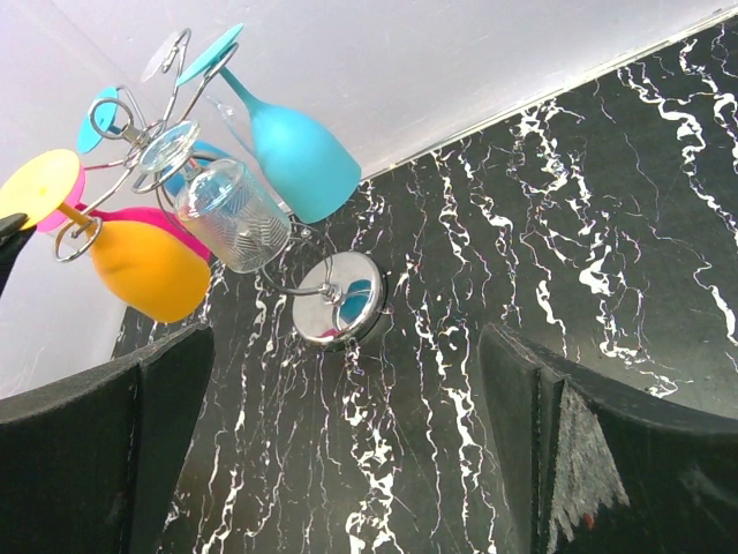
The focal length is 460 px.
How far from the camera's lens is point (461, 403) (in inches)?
18.62

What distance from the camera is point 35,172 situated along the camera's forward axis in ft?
1.131

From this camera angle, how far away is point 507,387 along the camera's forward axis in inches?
4.82

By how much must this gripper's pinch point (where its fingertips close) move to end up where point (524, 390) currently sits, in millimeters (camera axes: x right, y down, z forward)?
(46, 10, -38)

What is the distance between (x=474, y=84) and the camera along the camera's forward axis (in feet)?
2.093

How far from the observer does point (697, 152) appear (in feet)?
1.541

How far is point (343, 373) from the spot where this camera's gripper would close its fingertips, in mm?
437

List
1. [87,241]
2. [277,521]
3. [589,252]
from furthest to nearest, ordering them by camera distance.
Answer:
[277,521]
[589,252]
[87,241]

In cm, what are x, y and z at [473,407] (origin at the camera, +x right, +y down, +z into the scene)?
(10.6, 13.0, 46.5)

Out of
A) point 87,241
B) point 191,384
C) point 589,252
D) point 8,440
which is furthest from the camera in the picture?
point 589,252

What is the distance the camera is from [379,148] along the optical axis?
72.2 cm

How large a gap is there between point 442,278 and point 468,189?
5.37 inches

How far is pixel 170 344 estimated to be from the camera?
0.117 m

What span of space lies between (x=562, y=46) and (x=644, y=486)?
0.662 meters

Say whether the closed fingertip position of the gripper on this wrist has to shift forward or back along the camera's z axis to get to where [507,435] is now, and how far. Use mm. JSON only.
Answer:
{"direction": "back", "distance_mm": 27}

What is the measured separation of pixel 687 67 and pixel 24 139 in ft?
3.071

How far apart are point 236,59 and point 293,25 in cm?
9.3

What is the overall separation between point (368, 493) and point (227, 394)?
0.284 meters

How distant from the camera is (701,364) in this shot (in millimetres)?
380

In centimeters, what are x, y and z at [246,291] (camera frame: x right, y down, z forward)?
(-20.7, 1.7, 76.1)

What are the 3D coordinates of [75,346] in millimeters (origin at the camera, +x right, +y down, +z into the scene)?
(-567, 126, 866)

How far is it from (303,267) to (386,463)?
33.8 centimetres

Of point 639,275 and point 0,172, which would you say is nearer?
point 639,275

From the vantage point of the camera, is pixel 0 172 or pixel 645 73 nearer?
pixel 645 73

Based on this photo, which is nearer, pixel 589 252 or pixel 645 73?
pixel 589 252

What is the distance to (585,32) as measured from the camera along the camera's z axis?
1.894ft

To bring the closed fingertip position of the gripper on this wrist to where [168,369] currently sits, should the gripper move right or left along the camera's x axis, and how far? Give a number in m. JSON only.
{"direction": "left", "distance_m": 0.042}
